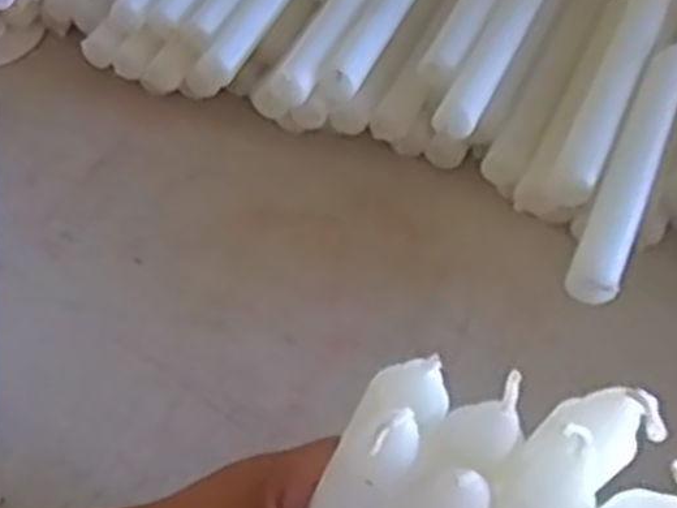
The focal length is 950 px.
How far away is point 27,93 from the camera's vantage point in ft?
1.990

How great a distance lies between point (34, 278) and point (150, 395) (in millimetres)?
97

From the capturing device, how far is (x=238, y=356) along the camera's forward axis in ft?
1.694

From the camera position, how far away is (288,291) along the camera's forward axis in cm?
55.5

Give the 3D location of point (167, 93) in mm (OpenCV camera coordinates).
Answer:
(-112, -104, 619)

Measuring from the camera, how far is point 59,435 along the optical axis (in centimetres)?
45.4

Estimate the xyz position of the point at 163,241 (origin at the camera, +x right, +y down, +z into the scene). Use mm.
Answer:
(-102, -8, 552)

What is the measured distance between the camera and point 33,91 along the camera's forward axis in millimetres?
609

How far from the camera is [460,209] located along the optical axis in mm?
617

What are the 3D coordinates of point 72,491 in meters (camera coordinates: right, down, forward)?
(-0.127, 0.115, 0.440)

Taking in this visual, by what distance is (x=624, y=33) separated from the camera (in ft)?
2.161

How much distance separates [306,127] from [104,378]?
21.6cm

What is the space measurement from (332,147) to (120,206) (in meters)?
0.142

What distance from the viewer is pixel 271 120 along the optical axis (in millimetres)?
624

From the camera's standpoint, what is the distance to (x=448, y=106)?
0.589 metres

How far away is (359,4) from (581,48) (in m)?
0.139
